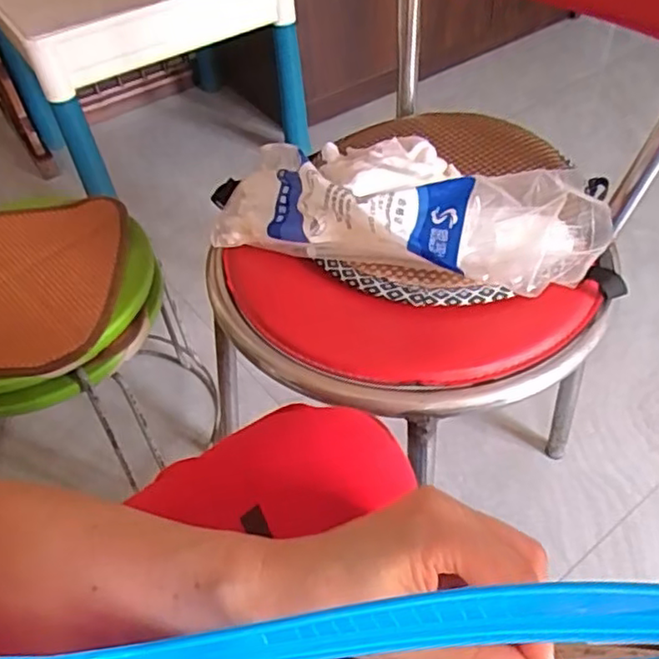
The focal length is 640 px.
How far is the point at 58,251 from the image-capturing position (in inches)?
29.91

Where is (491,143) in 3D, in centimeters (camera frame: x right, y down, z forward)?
(17.9, -20.6, 70.6)

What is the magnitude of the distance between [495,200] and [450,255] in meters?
0.060

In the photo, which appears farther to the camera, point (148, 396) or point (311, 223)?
point (148, 396)

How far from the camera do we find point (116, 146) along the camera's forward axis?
1560mm

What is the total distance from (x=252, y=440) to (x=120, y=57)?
930 millimetres

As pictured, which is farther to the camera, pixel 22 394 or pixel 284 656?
pixel 22 394

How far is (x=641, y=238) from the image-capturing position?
1.246 meters

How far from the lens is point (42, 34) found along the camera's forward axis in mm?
1023

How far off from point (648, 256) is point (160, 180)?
1.037 m

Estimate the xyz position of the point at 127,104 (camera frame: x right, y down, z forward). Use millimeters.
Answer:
(-526, -584, 1662)

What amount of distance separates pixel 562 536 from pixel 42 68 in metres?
1.068

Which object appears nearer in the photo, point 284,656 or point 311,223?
point 284,656

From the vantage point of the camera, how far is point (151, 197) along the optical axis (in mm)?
1450

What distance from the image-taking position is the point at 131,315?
704 millimetres

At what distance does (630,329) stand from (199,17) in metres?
0.908

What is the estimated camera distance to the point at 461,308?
1.861 feet

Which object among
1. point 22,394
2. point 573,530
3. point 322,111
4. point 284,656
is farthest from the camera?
point 322,111

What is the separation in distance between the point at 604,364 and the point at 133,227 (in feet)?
2.452

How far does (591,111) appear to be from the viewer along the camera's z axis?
1674 mm

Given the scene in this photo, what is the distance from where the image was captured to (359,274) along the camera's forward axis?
580 mm

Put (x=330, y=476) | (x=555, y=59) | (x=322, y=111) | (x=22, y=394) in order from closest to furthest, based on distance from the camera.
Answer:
1. (x=330, y=476)
2. (x=22, y=394)
3. (x=322, y=111)
4. (x=555, y=59)

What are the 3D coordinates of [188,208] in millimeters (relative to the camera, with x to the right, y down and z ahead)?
(-311, -267, 1414)
